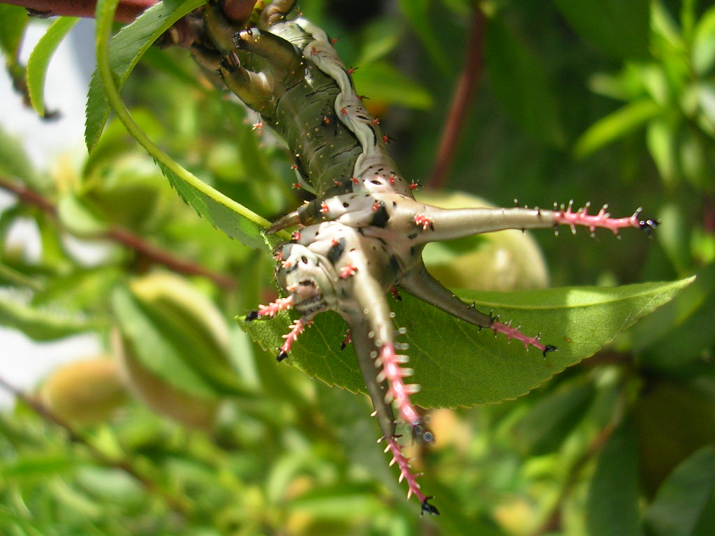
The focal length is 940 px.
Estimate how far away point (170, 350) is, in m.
0.202
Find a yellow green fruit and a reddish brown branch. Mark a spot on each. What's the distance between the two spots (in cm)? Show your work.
Yellow green fruit: at (483, 255), depth: about 17.4 cm
Reddish brown branch: at (459, 101), depth: about 21.3 cm
Offset in the image plane: about 3.5 cm
Depth offset = 21.3 - 17.4 = 3.9 cm
Distance = sqrt(offset in the image plane^2 + depth offset^2) = sqrt(3.5^2 + 3.9^2) = 5.2 cm
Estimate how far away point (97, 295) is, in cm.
24.5
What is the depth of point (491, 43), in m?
0.210
